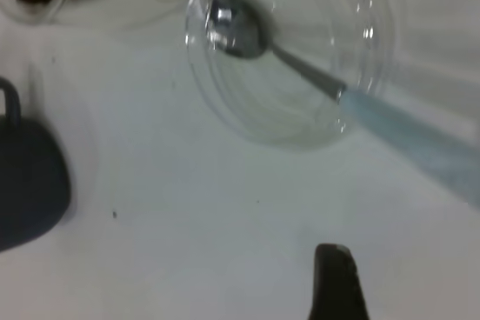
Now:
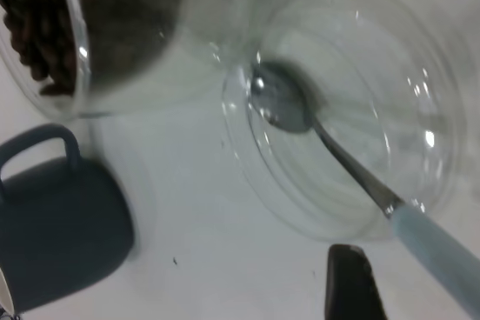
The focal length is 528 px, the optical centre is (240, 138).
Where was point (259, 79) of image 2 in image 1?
[218, 10]
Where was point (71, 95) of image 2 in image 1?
[49, 1]
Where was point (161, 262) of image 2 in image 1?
[99, 216]
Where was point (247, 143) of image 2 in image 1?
[200, 77]
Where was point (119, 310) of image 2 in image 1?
[46, 280]
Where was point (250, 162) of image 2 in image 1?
[202, 96]
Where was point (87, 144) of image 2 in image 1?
[26, 102]
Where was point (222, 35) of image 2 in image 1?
out of view
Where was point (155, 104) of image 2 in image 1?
[106, 51]
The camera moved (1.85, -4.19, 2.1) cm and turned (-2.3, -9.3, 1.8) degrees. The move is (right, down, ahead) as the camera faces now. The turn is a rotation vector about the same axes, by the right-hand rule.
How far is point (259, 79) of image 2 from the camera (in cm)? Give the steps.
In image 1: (218, 10)
Lens distortion: small
Corrected for the turn = (218, 10) rotated by (2.3, 9.3, -1.8) degrees = (300, -14)
Shift in y = -14 - 79 = -93 px
Pixels from centre = -14 - 138 = -152 px
Depth = (focal length * move down - pixels from centre * move ahead) / shift = (528 * (-4.19) - (-152) * 2.1) / (-93) = (-2212.32 - (-319.2)) / (-93) = -1893.12 / (-93) = 20.4 cm
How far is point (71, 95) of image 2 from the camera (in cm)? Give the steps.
In image 1: (49, 1)
Lens distortion: small
Corrected for the turn = (49, 1) rotated by (2.3, 9.3, -1.8) degrees = (135, -11)
Shift in y = -11 - 95 = -106 px
Pixels from centre = -11 - 138 = -149 px
Depth = (focal length * move down - pixels from centre * move ahead) / shift = (528 * (-4.19) - (-149) * 2.1) / (-106) = (-2212.32 - (-312.9)) / (-106) = -1899.42 / (-106) = 17.9 cm
